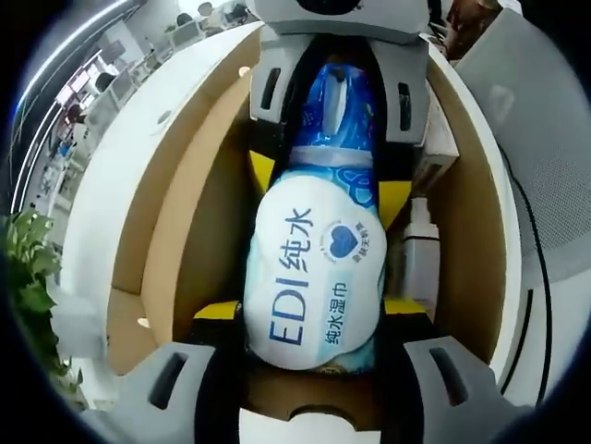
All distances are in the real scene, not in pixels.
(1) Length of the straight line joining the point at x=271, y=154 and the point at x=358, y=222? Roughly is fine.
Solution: 67 millimetres.
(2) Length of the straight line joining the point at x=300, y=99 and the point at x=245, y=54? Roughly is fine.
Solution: 159 millimetres.
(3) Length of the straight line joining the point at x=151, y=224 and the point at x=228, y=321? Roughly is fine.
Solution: 172 millimetres.
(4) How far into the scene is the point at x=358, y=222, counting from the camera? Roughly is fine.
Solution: 102 millimetres.
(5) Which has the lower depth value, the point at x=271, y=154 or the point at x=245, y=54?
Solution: The point at x=271, y=154.
